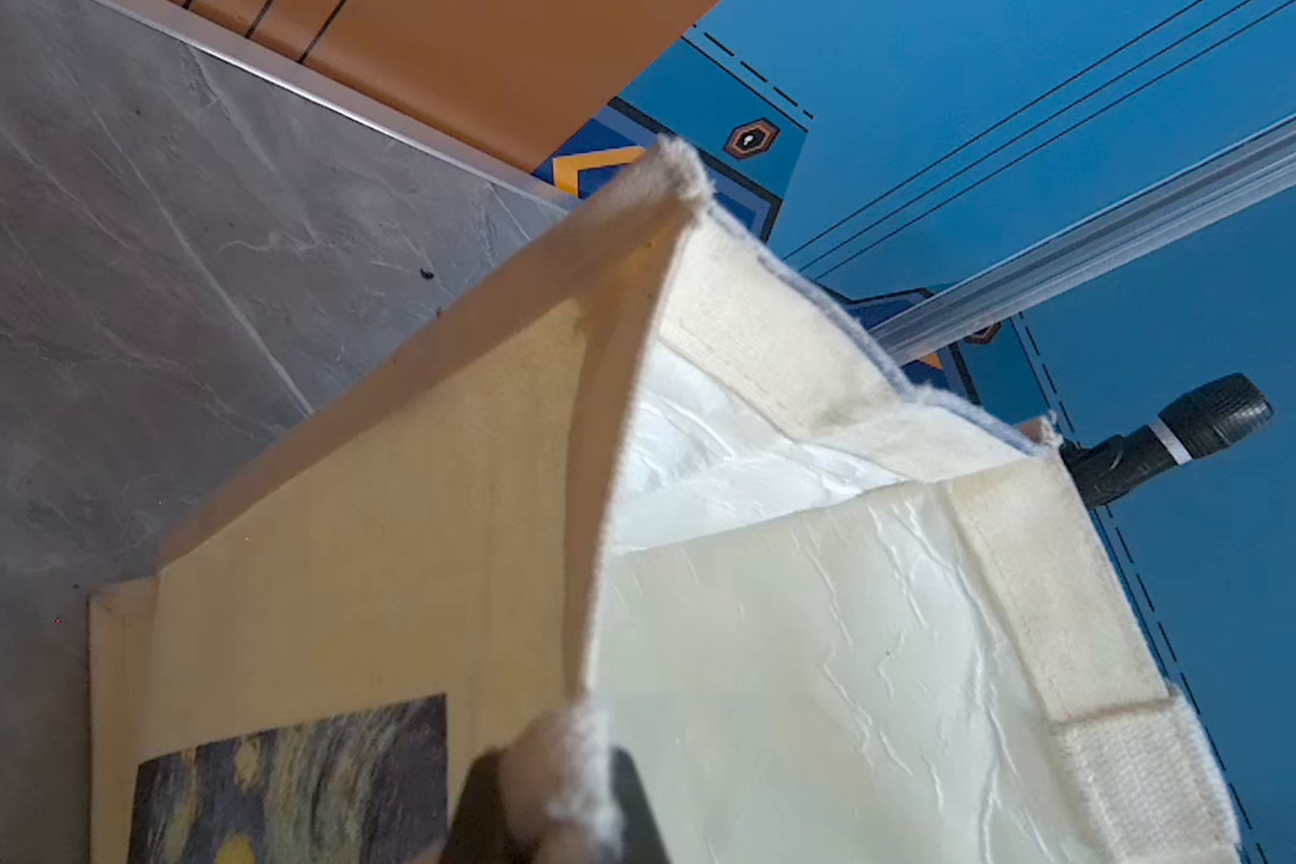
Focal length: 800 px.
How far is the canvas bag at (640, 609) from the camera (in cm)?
27.1
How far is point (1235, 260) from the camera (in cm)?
83.5
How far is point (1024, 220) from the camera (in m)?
0.873
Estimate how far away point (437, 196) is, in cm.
53.0
